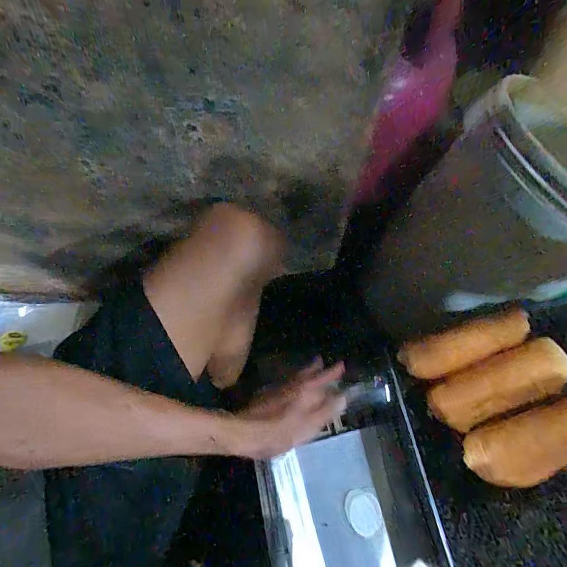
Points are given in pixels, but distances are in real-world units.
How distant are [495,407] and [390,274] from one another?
189 mm

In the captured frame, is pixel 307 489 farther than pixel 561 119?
No

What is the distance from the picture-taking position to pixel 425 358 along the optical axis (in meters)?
0.435

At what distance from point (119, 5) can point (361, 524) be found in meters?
0.489

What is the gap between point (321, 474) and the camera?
44.8cm

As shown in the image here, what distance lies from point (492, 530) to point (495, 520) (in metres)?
0.011

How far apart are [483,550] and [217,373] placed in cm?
35.9

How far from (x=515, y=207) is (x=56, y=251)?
45.5 cm

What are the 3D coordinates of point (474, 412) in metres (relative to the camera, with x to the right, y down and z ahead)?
(0.214, 0.145, 0.423)

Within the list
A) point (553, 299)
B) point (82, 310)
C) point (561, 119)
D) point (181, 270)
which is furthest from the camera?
point (561, 119)

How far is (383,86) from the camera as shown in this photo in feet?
1.073

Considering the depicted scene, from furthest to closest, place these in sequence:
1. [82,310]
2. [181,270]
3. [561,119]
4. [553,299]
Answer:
[561,119] → [553,299] → [181,270] → [82,310]

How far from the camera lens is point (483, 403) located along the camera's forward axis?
16.56 inches

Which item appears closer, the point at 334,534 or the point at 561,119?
the point at 334,534

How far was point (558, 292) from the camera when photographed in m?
0.484

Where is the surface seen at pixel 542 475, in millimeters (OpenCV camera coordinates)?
(267, 198, 388)

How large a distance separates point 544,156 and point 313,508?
0.450 m

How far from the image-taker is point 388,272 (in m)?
0.479

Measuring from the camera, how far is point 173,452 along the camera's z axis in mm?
347

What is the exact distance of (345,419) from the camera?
49.2 centimetres

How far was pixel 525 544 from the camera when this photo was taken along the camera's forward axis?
0.404 metres

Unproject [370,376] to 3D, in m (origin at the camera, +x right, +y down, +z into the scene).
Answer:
(0.103, 0.110, 0.445)

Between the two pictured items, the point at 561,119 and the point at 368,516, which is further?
the point at 561,119
